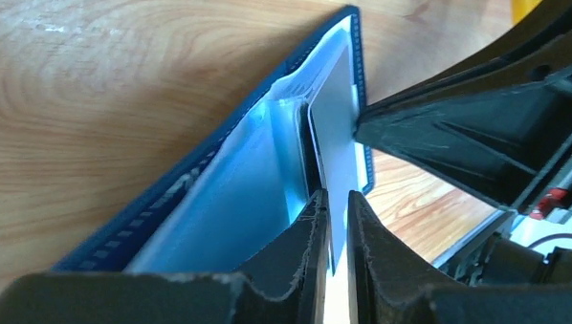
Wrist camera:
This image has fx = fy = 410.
excess range of pixel (389, 198) relative to pixel (362, 64) (cm):
7.3
pixel (406, 281) distance to camera (cm):
7.2
pixel (409, 73) vs pixel (507, 230) closest:
pixel (409, 73)
pixel (302, 159) camera range (cm):
14.8
distance from camera to pixel (127, 96) (cm):
12.0
measured distance pixel (127, 96) to pixel (362, 64) (cm):
10.6
